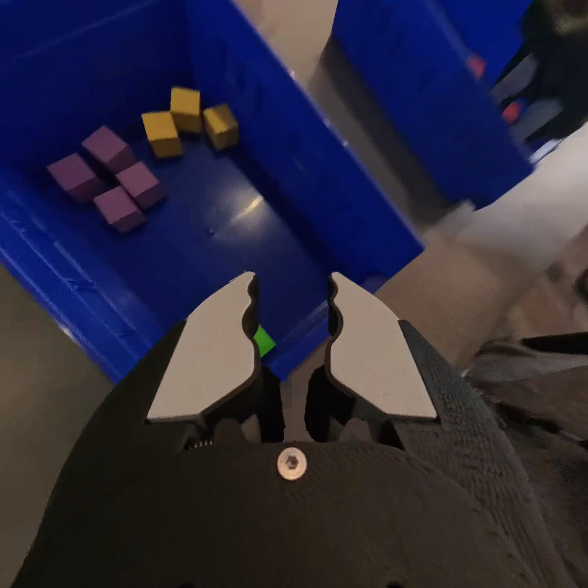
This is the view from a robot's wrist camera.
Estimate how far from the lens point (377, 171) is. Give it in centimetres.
30.4 cm
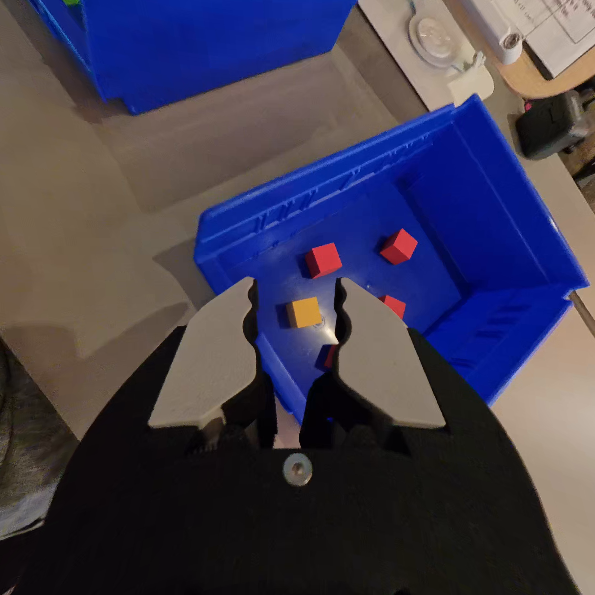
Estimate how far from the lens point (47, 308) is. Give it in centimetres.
20.0 cm
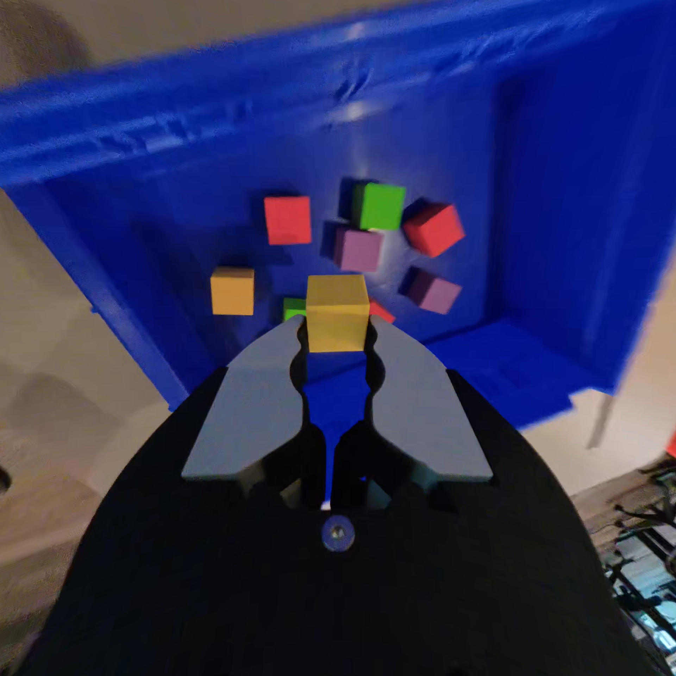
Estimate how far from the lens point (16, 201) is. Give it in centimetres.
11.9 cm
